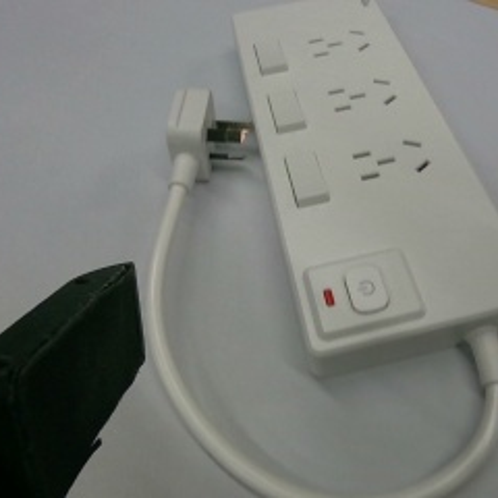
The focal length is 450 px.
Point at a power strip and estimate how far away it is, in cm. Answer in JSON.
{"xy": [411, 274], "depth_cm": 16.6}
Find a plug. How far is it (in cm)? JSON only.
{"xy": [198, 131], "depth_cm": 20.4}
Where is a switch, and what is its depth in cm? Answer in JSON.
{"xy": [268, 48], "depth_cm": 24.2}
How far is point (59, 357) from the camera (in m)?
0.068
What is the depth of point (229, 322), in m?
0.188
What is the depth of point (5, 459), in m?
0.061
